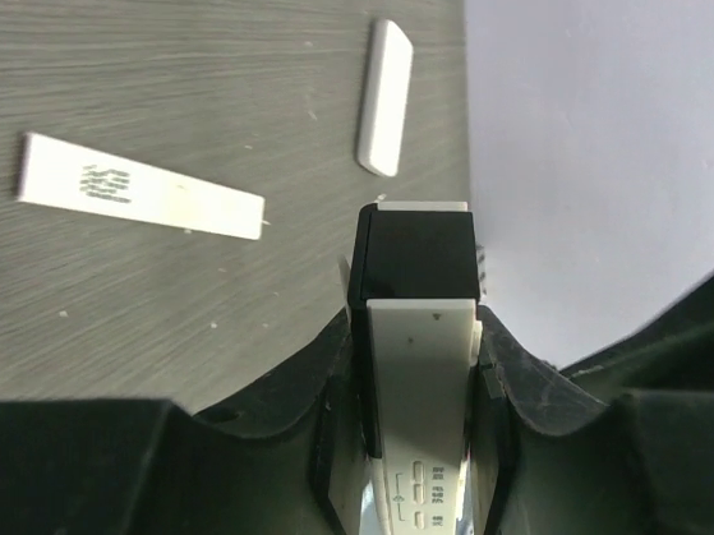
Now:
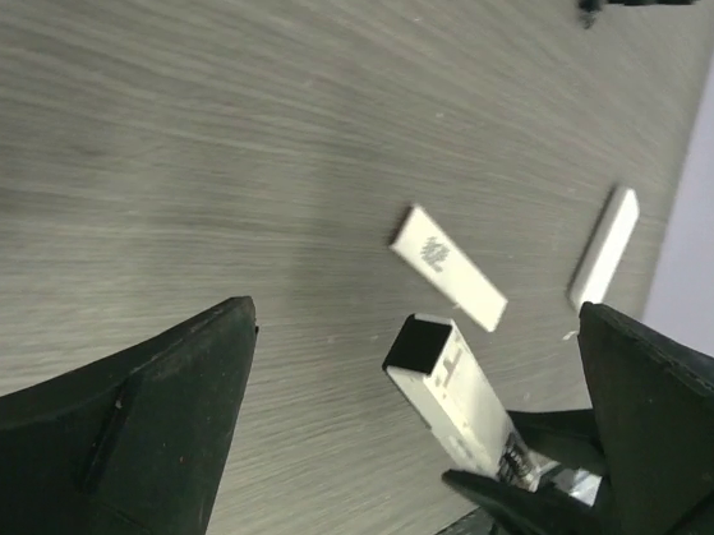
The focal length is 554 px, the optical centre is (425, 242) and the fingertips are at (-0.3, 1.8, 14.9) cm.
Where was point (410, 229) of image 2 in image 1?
[35, 167]
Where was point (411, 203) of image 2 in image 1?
[25, 133]
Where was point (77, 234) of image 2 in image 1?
out of view
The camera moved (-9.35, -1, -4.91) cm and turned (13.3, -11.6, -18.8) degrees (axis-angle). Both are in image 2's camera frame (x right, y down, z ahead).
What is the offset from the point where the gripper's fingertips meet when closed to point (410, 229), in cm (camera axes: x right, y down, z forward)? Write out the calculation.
Match in image 1: (35, 167)
Lens distortion: small
With the camera's turn undone = (35, 167) rotated by (-13.3, 11.6, 18.8) degrees = (208, 206)
Disparity in x = 208 - 410 = -202 px
Pixels from centre = 208 - 425 = -217 px
Depth = (focal length * move right - pixels from centre * move ahead) / disparity = (554 * (-9.35) - (-217) * (-4.91)) / (-202) = (-5179.9 - 1065.47) / (-202) = -6245.37 / (-202) = 30.9 cm
Right of the camera = (x - centre x) * depth / focal length = (410 - 425) * 30.9 / 554 = -0.8 cm
Down from the camera = (y - centre y) * depth / focal length = (229 - 242) * 30.9 / 554 = -0.7 cm
From the fingertips = (right, down, depth) - fingertips = (-0.8, -0.7, 30.9) - (-0.3, 1.8, 14.9) = (-0.5, -2.5, 16.0) cm
If I closed now, would that point be between the fingertips? no
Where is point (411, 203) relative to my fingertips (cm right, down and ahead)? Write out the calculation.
Match in image 1: (25, 133)
Lens distortion: small
With the camera's turn undone = (25, 133) rotated by (-13.3, 11.6, 18.8) degrees = (213, 177)
Disparity in x = 213 - 411 = -198 px
Pixels from centre = 213 - 425 = -212 px
Depth = (focal length * move right - pixels from centre * move ahead) / disparity = (554 * (-9.35) - (-212) * (-4.91)) / (-198) = (-5179.9 - 1040.92) / (-198) = -6220.82 / (-198) = 31.4 cm
Right of the camera = (x - centre x) * depth / focal length = (411 - 425) * 31.4 / 554 = -0.8 cm
Down from the camera = (y - centre y) * depth / focal length = (203 - 242) * 31.4 / 554 = -2.2 cm
From the fingertips = (right, down, depth) - fingertips = (-0.8, -2.2, 31.4) - (-0.3, 1.8, 14.9) = (-0.5, -4.0, 16.5) cm
If I closed now, would that point be between the fingertips? no
